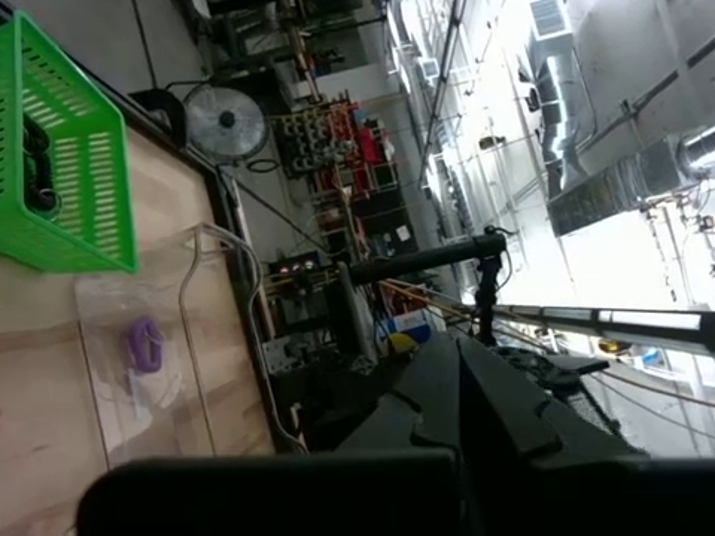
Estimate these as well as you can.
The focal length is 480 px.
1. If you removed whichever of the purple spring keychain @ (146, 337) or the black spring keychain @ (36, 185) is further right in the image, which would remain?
the black spring keychain
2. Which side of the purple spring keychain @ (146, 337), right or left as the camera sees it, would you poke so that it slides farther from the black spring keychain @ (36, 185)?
left
